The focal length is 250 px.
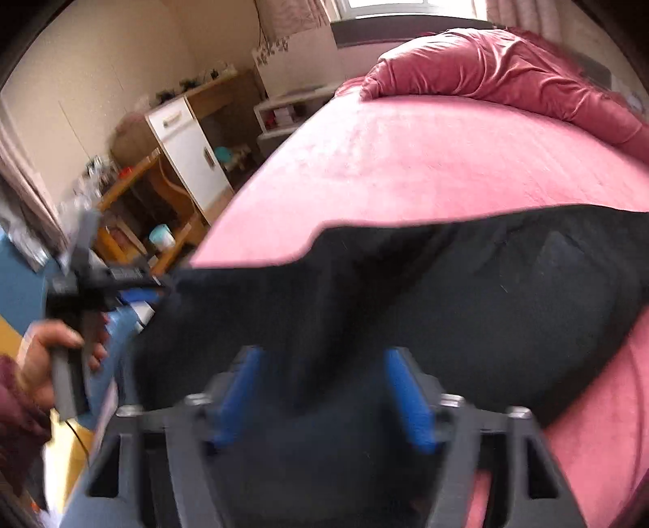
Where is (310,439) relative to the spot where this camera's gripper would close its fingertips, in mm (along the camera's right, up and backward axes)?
(-8, -59, -5)

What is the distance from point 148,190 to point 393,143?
1.345 meters

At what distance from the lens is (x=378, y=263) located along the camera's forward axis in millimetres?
191

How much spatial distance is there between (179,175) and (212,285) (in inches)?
43.93

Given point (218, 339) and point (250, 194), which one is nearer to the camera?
point (218, 339)

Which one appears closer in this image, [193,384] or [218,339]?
[193,384]

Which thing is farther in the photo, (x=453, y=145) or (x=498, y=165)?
(x=453, y=145)

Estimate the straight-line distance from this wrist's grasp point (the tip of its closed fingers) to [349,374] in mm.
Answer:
35

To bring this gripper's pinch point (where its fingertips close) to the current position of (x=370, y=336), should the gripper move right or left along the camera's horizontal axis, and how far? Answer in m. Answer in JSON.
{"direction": "right", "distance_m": 0.032}

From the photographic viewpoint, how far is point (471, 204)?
23.4 centimetres

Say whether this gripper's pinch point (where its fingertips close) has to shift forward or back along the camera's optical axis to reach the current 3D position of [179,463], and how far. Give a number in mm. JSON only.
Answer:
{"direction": "back", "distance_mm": 85}

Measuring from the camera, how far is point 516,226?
0.179 meters

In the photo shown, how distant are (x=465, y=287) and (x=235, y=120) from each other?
6.410 feet

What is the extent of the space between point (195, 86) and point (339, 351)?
6.387 ft

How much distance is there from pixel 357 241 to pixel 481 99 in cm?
76.3

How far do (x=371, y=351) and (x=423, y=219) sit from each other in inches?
6.06

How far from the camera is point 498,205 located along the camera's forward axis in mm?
224

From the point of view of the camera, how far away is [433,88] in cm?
53.9

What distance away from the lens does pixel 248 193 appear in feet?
1.269

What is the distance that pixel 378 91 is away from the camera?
0.605 metres

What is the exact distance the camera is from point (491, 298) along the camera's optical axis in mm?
145

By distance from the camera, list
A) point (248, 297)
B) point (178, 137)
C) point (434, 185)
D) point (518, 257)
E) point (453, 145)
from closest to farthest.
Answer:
point (518, 257) < point (248, 297) < point (434, 185) < point (453, 145) < point (178, 137)

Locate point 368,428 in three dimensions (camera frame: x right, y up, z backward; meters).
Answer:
(0.028, -0.086, -0.129)

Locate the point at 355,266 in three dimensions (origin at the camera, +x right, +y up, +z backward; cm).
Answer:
(2.6, 1.3, -19.1)

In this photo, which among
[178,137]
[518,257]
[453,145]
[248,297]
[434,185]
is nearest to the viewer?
[518,257]

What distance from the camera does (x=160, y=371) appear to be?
0.184m

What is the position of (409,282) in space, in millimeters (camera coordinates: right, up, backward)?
(65, 1, -177)
